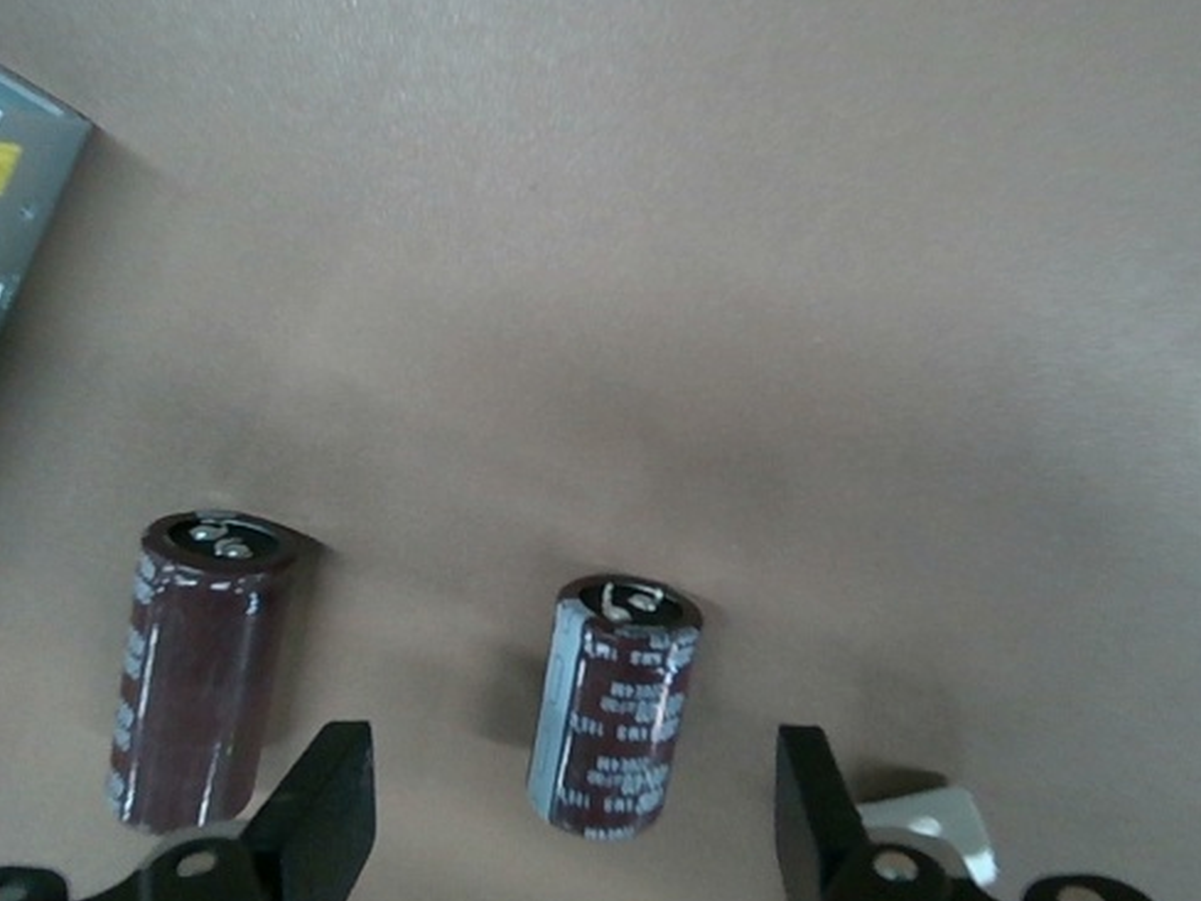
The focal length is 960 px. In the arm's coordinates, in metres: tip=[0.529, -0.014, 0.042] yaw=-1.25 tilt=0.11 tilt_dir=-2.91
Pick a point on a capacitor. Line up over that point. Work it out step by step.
Capacitor: pixel (617, 703)
Where the gripper would land: (580, 728)
Error right in the image ≈ 0.008 m
Error up in the image ≈ 0.006 m
Image right, in the arm's axes = (cos(yaw), sin(yaw)) = (cos(-1.25), sin(-1.25)) = (0.315, -0.949)
Image up, in the arm's axes = (-sin(yaw), cos(yaw)) = (0.949, 0.315)
Move = error right × image right + error up × image up = 0.008 × (0.315, -0.949) + 0.006 × (0.949, 0.315) = (0.008, -0.006) m
Goal = tip + move = (0.529, -0.014) + (0.008, -0.006) = (0.537, -0.020) m
Length of the move = √(0.008² + (-0.006)²) = 0.010 m
Lined up to begin with (within 0.02 m)? 0.010 < 0.02, so yes
